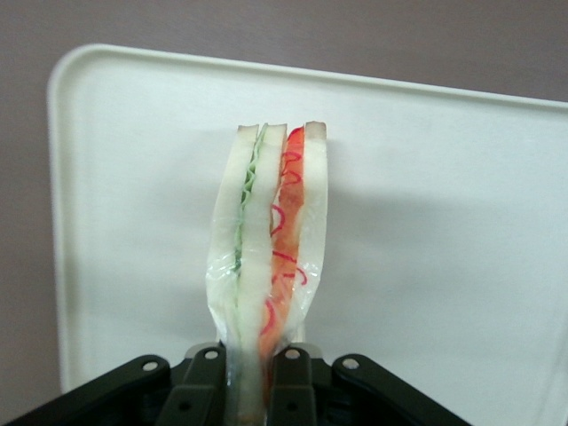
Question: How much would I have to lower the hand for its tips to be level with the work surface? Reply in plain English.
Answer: The fingertips are 0.080 m off the work surface.

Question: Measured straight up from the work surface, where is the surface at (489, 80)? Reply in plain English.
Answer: Relative to the work surface, the height of the surface at (489, 80) is 0.000 m.

